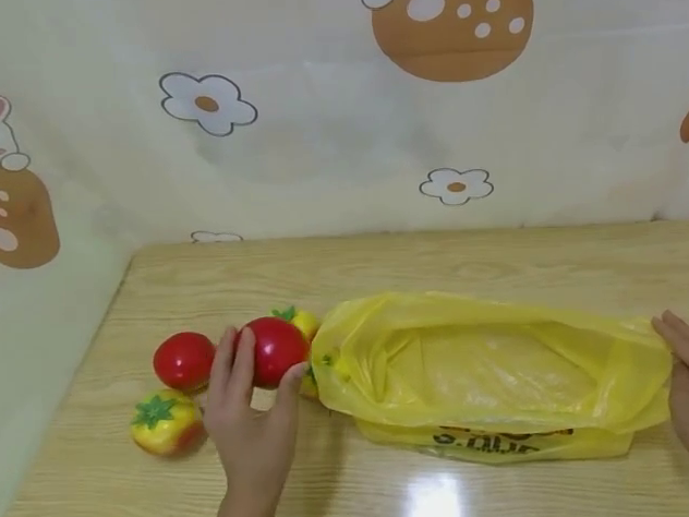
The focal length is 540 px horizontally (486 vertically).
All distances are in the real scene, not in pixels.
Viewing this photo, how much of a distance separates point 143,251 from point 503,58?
59.4 cm

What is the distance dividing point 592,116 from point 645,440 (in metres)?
0.370

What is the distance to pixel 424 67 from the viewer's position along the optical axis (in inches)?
18.43

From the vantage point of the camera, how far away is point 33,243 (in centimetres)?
66.6

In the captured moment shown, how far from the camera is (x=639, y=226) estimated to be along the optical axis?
691mm

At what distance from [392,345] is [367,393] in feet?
0.283

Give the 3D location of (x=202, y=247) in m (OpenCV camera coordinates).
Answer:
(-0.199, -0.019, 0.816)

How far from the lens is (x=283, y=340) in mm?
542

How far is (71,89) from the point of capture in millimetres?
558

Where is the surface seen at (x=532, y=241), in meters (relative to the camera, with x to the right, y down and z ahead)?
(0.260, -0.025, 0.717)

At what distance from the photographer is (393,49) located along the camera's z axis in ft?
1.489

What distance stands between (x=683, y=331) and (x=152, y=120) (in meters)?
0.565

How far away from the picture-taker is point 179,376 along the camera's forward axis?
65.9cm

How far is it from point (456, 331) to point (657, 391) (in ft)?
0.752

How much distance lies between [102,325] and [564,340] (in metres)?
0.606

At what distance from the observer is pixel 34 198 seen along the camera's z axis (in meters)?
0.670

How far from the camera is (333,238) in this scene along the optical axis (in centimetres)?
78.0

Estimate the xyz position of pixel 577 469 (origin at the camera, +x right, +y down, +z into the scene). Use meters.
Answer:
(0.232, 0.236, 0.521)
